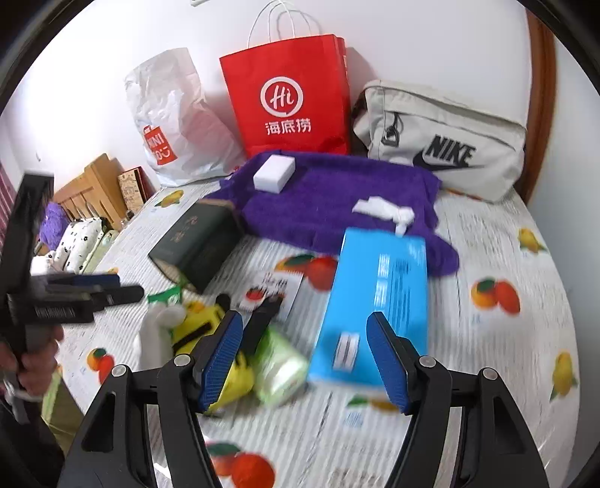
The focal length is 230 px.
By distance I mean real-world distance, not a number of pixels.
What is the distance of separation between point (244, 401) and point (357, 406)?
0.10m

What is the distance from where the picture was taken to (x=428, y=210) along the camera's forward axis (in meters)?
0.29

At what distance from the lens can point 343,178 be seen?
0.40m

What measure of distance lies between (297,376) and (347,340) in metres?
0.06

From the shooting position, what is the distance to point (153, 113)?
1.078ft

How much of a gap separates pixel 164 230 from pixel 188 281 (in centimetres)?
21.2

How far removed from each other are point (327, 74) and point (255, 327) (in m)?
0.41

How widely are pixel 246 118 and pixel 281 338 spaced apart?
429mm

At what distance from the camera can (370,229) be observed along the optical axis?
30.6 cm

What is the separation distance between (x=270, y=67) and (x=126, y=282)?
0.46 m

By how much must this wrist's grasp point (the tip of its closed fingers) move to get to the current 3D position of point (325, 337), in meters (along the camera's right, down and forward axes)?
(0.014, 0.025, 0.037)

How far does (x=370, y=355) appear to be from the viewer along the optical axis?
149 mm

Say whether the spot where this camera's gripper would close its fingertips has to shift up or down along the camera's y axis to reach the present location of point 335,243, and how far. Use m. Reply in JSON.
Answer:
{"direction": "up", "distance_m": 0.050}

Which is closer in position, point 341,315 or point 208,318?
point 341,315

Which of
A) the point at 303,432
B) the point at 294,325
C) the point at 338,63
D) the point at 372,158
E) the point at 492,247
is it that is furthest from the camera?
the point at 372,158

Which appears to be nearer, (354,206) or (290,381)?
(290,381)

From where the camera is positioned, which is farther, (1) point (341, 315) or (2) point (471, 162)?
(2) point (471, 162)

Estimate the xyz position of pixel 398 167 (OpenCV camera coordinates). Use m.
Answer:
(0.164, -0.154, 0.361)

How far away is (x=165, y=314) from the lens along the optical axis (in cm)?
19.2

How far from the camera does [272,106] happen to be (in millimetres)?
377

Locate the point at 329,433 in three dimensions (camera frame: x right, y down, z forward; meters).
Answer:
(0.021, 0.154, 0.156)

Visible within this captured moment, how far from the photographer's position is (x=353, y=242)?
0.735 ft

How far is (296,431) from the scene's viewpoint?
0.526ft

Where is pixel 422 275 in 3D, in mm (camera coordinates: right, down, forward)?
(104, 18, 186)

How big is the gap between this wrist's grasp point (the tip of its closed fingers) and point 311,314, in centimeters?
11.6

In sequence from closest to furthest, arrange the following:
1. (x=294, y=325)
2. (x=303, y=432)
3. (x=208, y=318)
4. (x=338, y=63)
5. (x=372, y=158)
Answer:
(x=303, y=432)
(x=208, y=318)
(x=294, y=325)
(x=338, y=63)
(x=372, y=158)

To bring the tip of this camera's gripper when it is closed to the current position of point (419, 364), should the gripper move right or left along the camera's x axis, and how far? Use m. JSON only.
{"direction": "right", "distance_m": 0.041}
